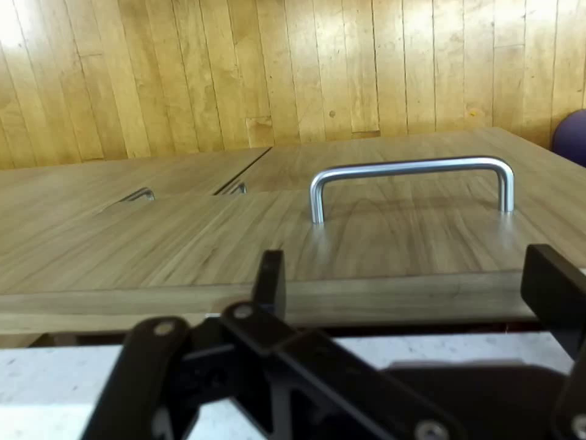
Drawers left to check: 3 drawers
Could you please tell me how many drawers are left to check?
There are 3 drawers left to check.
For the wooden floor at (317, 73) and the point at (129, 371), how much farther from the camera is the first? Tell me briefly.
82.9 centimeters.
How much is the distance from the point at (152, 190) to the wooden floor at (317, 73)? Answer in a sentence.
They're about 45.4 centimeters apart.
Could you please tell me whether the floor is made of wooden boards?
Yes, it is.
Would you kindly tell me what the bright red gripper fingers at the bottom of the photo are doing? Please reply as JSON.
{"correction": "The gripper fingers are black, not red.", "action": "They are open, with nothing held between them."}
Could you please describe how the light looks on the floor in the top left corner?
There is a bright, washed-out glare on the floor in the top left corner.
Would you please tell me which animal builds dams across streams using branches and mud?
Beavers build dams across streams using branches and mud.
